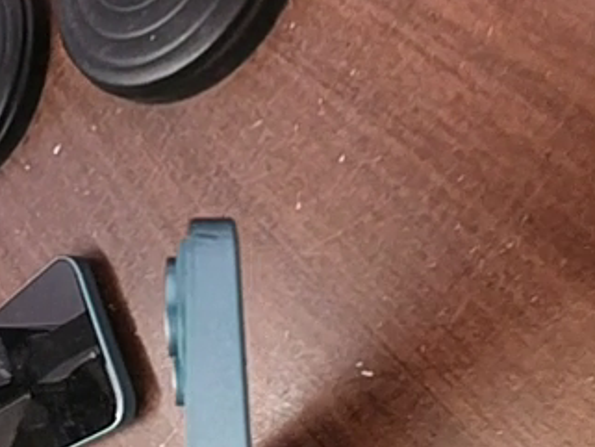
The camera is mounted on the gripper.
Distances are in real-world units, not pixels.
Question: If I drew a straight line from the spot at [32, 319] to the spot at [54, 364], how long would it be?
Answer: 0.9 inches

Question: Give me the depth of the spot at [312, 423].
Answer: 7.4 inches

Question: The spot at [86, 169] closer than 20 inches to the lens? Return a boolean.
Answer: True

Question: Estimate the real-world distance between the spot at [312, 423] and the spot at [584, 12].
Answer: 5.6 inches

